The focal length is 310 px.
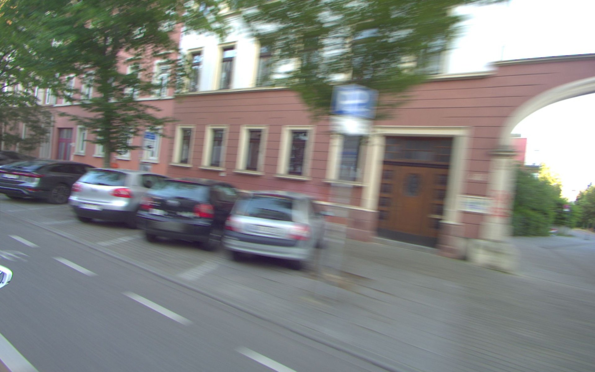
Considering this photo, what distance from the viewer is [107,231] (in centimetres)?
744

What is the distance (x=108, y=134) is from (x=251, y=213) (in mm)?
7020

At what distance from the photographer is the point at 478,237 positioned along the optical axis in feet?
27.9

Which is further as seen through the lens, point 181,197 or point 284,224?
point 181,197

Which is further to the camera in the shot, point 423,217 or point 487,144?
point 423,217

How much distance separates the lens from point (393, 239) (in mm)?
9907

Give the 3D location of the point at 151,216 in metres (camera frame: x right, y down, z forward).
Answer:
(-3.01, 0.44, 6.22)

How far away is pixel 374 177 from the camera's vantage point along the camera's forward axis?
33.2 feet

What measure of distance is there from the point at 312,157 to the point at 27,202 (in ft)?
32.7

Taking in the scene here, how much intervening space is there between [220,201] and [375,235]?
5412 mm

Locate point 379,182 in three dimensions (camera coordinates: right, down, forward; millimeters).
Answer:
(2716, -384, 10258)

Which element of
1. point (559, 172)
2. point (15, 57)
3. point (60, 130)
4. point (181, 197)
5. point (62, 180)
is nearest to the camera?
point (181, 197)

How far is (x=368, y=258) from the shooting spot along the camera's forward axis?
777 cm

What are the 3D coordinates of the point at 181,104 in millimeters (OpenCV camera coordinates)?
(-5035, -3702, 13067)

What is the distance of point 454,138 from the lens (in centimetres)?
914

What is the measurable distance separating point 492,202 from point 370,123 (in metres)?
5.50

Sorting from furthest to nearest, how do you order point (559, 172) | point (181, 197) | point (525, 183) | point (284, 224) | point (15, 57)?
point (559, 172)
point (525, 183)
point (15, 57)
point (181, 197)
point (284, 224)

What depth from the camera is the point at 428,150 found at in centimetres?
956

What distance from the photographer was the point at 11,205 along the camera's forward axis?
9.53 metres

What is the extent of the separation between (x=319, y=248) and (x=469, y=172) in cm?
475

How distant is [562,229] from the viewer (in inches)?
1164

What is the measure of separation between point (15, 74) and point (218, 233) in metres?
14.8
